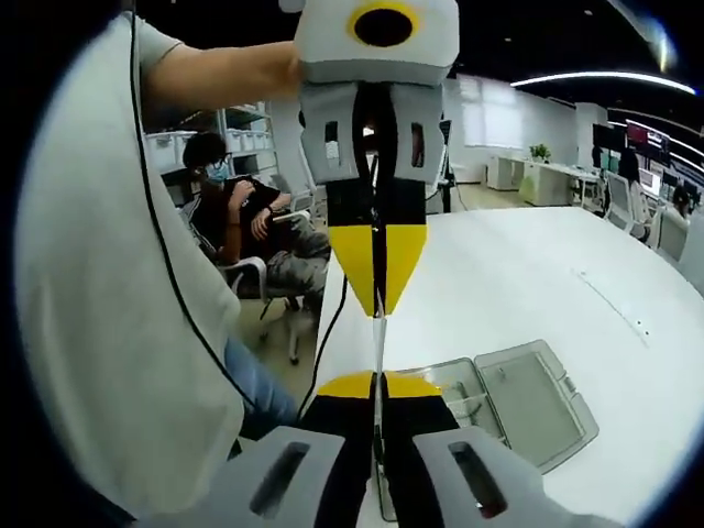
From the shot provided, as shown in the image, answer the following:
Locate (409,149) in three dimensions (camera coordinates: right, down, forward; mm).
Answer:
(20, -60, 105)

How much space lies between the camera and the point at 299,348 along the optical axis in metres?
1.300

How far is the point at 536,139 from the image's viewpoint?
3432 millimetres

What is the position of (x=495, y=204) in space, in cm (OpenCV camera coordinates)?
(198.6, -101.9, 320.6)

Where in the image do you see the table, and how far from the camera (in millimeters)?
[550,287], 368 millimeters

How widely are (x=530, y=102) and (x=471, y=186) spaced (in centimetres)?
253.3

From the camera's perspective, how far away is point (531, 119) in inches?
127.56

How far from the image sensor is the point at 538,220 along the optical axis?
0.677 meters

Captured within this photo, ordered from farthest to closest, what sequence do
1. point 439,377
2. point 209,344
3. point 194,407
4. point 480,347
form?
point 480,347 > point 439,377 > point 209,344 > point 194,407

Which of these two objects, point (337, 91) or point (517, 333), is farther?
point (517, 333)

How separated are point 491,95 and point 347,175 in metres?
5.224

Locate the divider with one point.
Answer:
[376,350]

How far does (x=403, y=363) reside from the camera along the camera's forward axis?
0.294 m

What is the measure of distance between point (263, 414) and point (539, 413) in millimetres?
423

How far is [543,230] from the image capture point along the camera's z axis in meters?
0.601

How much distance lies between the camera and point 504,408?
0.192 m

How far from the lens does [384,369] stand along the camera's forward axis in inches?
11.44

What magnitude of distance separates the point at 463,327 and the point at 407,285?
0.495 ft

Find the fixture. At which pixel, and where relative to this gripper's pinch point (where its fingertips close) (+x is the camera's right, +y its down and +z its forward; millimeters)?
(516, 396), offset (159, 94, 73)

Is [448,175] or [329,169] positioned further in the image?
[448,175]
